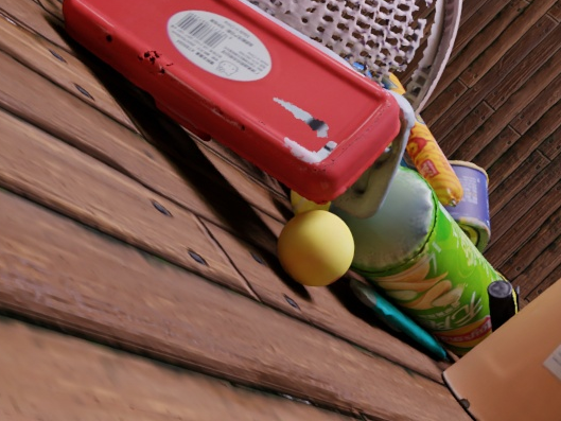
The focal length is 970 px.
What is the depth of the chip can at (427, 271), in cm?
66.5
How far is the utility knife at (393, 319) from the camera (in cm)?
63.8
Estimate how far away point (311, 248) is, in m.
0.49
